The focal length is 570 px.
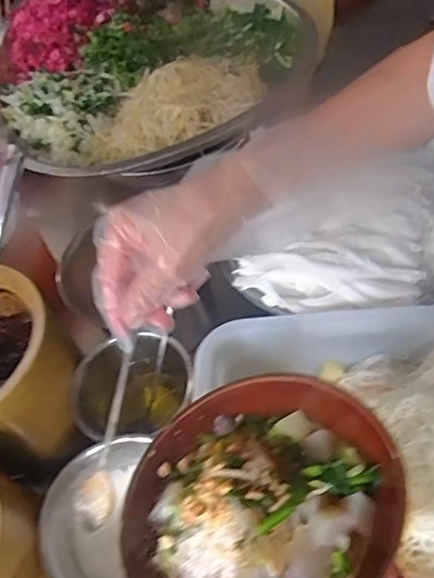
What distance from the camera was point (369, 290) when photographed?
0.533 metres

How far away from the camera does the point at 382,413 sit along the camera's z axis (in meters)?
0.509

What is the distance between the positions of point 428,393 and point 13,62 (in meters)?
0.667

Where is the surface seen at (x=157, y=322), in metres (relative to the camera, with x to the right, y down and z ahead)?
(-0.043, 0.024, 0.414)

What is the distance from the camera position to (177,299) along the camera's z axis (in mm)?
404

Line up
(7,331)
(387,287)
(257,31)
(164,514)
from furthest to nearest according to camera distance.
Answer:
1. (257,31)
2. (7,331)
3. (387,287)
4. (164,514)

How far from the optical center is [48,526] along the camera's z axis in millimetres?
464

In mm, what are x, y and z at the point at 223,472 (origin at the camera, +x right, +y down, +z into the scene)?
(4, 114, 352)

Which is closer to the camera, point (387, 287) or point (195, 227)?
point (195, 227)

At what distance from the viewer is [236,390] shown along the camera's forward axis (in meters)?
0.430

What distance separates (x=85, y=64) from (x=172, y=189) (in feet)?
1.482

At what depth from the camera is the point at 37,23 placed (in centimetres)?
77.8

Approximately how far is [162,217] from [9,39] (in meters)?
0.551

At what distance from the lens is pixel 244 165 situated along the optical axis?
1.227ft

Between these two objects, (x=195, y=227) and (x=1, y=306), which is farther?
(x=1, y=306)

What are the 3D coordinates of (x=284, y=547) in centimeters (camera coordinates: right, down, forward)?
(4.0, 15.4, 33.3)

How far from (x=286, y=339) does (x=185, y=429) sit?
0.499 ft

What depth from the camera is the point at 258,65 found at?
27.17 inches

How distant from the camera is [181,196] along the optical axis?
381mm

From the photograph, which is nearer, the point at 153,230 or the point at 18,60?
the point at 153,230

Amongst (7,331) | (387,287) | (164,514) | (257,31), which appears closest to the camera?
(164,514)

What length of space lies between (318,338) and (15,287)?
0.289m

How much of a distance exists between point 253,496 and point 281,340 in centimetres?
20.4
